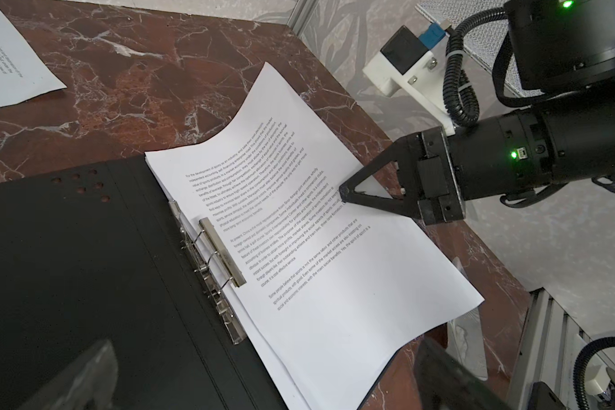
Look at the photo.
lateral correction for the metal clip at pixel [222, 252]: left
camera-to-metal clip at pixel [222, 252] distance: 27.4 cm
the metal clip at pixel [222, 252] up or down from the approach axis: down
